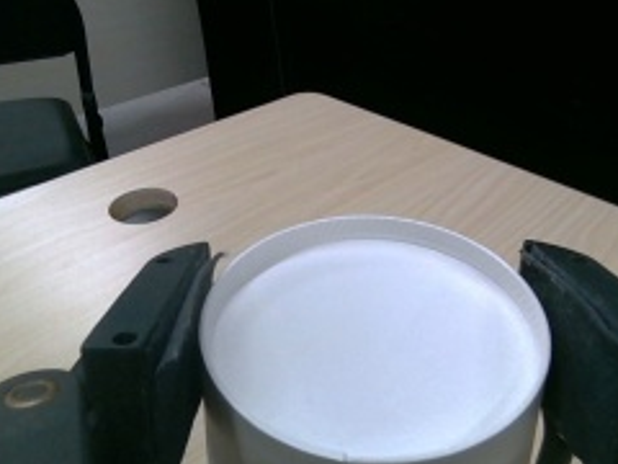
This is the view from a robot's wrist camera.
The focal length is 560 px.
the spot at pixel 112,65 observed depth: 61.6 inches
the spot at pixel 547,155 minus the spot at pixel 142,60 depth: -21.4 inches
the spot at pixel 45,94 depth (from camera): 57.3 inches
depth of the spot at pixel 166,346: 3.0 inches
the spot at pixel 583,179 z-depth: 41.1 inches
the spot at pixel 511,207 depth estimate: 16.0 inches
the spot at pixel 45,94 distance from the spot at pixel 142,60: 11.8 inches
